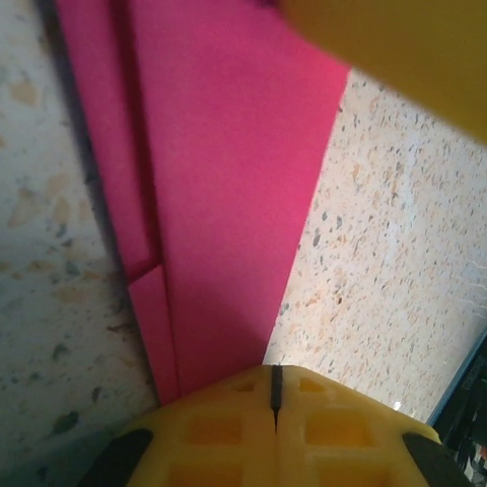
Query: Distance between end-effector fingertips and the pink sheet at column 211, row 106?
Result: 6.6 centimetres
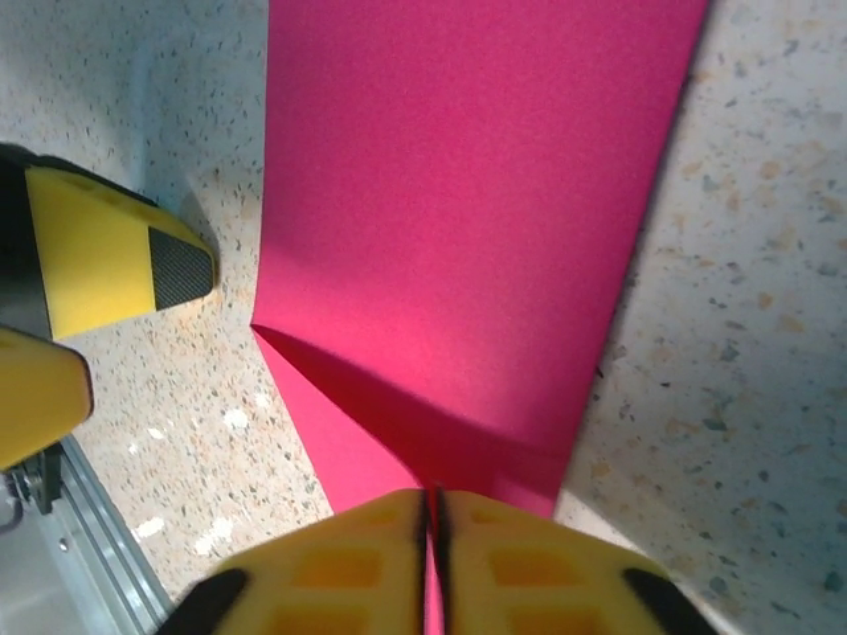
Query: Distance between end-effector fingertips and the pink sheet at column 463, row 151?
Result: 6.9 centimetres
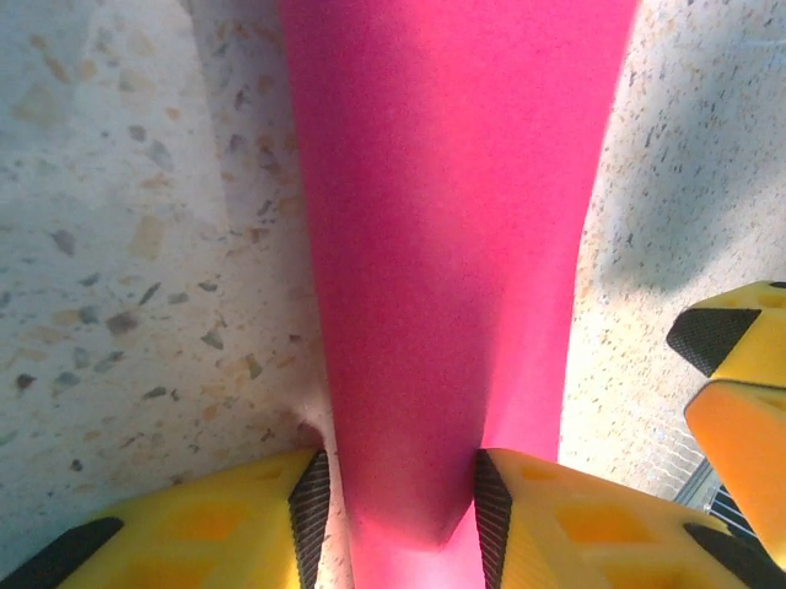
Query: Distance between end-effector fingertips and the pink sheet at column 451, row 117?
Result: 6.5 centimetres
